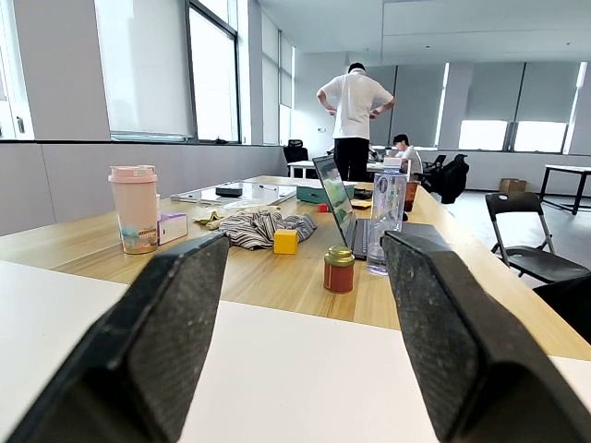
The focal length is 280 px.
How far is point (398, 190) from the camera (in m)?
0.525
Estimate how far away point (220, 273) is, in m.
0.094
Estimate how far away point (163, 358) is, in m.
0.062
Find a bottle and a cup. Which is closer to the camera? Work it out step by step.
Bottle: pixel (389, 184), depth ≈ 52.3 cm
Cup: pixel (132, 182), depth ≈ 58.0 cm
Comparison: 52.3 < 58.0
Closer to the camera: bottle
